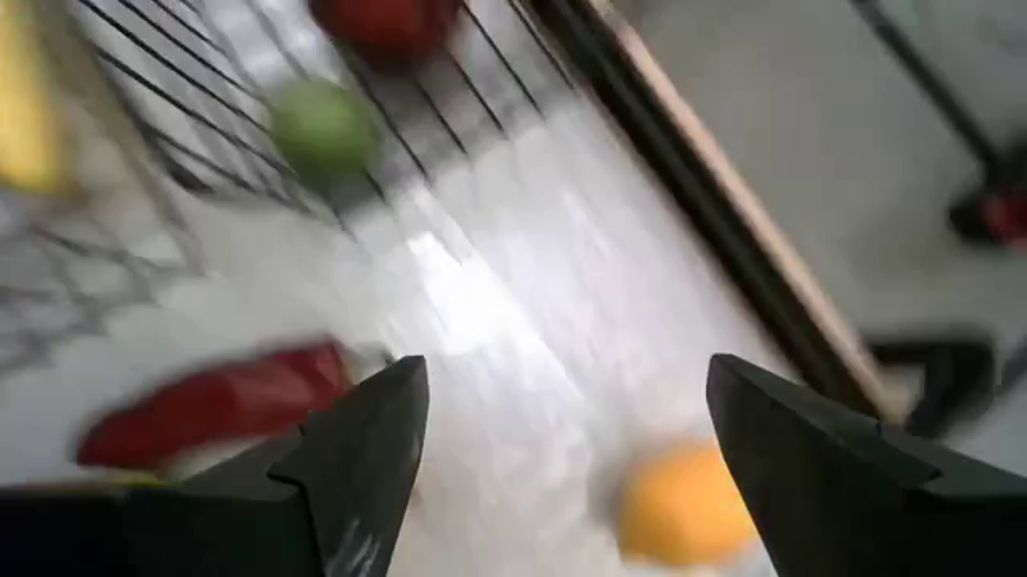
<question>If you stood facing the lens, would the yellow corn cob be on your right compared to the small green fruit seen at (323, 127)?</question>
<answer>yes</answer>
<question>With x set to the yellow corn cob's center column, would img[:, x:] contain the small green fruit seen at (323, 127)'s center?</question>
<answer>yes</answer>
